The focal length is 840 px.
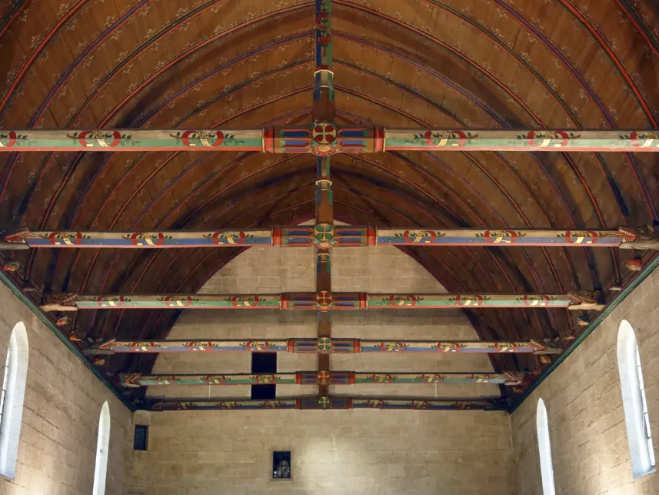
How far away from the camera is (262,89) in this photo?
20.2 meters

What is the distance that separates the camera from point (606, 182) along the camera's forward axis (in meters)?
16.3

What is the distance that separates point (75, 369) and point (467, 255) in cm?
1121

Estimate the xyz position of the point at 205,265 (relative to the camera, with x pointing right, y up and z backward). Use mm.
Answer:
(-3843, -573, -25912)

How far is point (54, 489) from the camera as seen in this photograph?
60.6 ft

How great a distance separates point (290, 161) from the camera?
2356 cm

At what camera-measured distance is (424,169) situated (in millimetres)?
21940

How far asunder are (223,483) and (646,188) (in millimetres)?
15356

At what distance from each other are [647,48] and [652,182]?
2553mm

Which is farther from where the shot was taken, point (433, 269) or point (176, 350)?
point (433, 269)

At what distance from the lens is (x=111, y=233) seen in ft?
50.8

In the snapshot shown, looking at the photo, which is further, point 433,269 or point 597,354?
point 433,269

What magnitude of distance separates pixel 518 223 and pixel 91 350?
1078 centimetres

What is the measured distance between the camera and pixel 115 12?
50.3ft

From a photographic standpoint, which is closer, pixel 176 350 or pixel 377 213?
pixel 176 350

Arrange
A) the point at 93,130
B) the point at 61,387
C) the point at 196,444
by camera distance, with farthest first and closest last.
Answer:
the point at 196,444, the point at 61,387, the point at 93,130

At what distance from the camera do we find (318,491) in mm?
24748

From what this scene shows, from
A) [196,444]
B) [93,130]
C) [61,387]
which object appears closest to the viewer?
[93,130]

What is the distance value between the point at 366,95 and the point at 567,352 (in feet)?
26.0

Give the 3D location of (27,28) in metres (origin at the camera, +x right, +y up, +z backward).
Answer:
(-5.00, 3.62, -13.78)

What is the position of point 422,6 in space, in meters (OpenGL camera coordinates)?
(1.92, 4.96, -17.25)

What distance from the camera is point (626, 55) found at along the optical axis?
14.0m

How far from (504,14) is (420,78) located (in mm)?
3373
